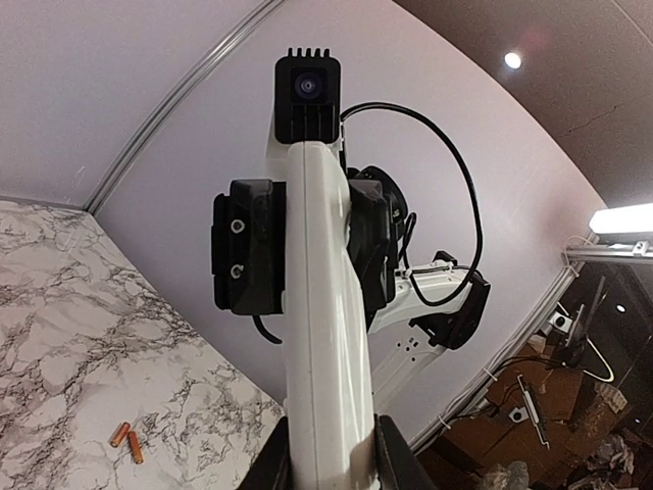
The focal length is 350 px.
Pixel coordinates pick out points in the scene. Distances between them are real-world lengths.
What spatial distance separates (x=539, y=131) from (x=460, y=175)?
272 mm

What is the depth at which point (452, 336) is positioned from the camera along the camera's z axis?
1.516 feet

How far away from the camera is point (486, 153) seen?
0.744m

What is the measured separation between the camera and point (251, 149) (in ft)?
2.488

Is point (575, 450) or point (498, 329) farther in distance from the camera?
point (575, 450)

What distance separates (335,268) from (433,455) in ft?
7.620

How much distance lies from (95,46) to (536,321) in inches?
43.67

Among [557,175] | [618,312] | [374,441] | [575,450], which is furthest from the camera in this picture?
[618,312]

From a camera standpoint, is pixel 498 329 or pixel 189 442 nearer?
pixel 189 442

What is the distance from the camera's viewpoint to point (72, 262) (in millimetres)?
516

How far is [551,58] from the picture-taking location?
1663mm

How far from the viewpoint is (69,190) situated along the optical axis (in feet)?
2.118

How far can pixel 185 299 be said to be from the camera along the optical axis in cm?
76.1

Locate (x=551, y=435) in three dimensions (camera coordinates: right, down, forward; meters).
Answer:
(1.626, 1.358, 1.959)

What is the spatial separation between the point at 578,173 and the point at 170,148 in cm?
104.9

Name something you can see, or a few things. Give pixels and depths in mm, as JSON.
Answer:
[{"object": "remote control", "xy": [321, 337], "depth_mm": 84}]

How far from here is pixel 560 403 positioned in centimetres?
198.5

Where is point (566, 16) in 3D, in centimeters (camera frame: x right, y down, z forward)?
(134.3, -135.0, 133.9)
